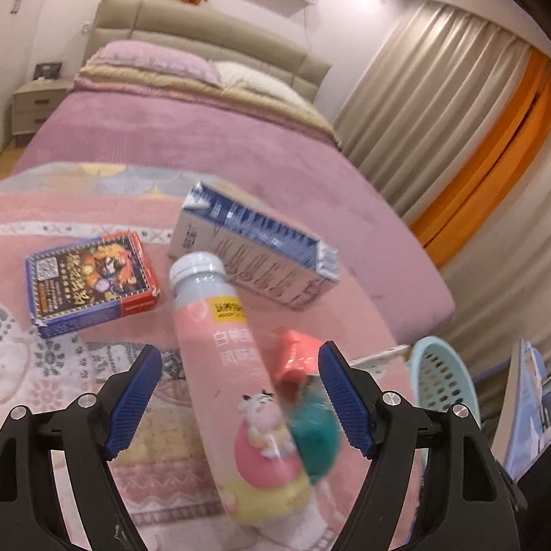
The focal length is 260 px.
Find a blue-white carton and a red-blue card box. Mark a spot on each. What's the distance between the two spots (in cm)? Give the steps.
Blue-white carton: pixel (262, 250), depth ≈ 19.0 cm
Red-blue card box: pixel (92, 279), depth ≈ 15.4 cm
Offset across the image ≈ 11.7 cm
Depth offset = 19.0 - 15.4 = 3.6 cm
Total distance = sqrt(offset across the image^2 + depth offset^2) = sqrt(11.7^2 + 3.6^2) = 12.2 cm
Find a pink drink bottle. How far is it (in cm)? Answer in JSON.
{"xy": [236, 377], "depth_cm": 12.9}
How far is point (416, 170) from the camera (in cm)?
154.0
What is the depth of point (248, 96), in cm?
122.3
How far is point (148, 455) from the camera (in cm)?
12.4
